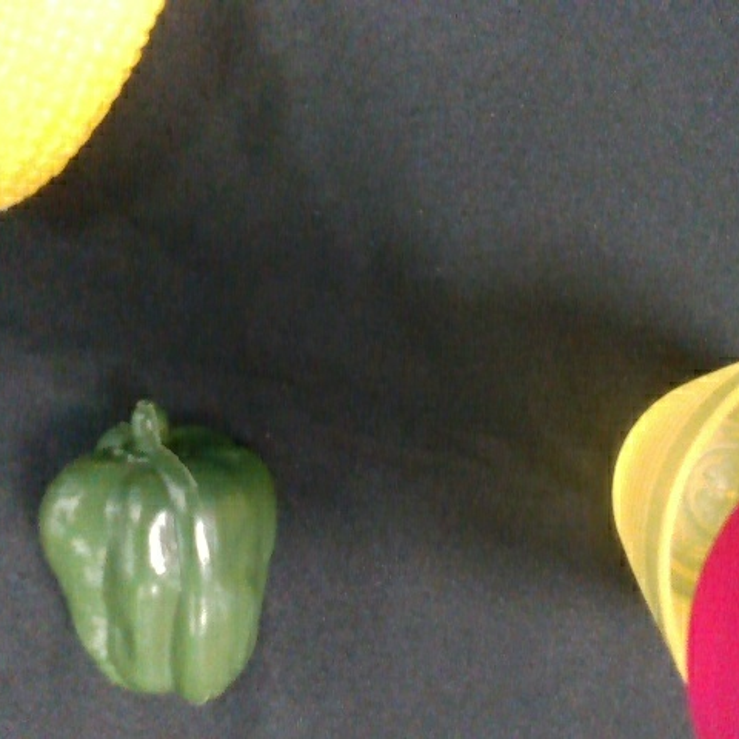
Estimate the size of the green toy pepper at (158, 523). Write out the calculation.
Real size ≈ 5.6 cm
Opposite edges: (126, 686), (177, 428)
Size in the image = √((177 - 126)² + (686 - 428)²) = 263 px
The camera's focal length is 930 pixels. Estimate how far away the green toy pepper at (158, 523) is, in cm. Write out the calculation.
Depth = focal length · real size / size in the image = 930 · 5.6 / 263 = 19.8 cm
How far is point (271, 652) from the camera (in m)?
0.230
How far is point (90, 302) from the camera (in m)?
0.231
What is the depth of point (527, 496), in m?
0.229
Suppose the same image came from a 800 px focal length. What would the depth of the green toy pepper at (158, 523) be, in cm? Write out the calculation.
Depth = focal length · real size / size in the image = 800 · 5.6 / 263 = 17.0 cm
